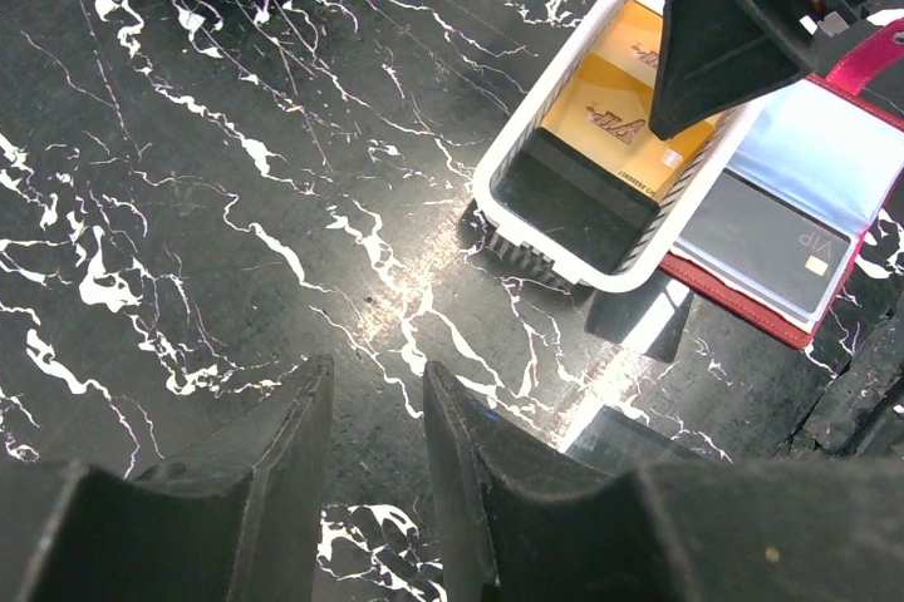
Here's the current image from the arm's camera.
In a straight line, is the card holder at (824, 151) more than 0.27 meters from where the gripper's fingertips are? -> Yes.
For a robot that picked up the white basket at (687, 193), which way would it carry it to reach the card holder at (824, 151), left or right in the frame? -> Right.
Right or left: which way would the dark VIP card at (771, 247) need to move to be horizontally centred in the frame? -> Left.
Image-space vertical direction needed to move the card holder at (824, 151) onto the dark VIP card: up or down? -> Down.
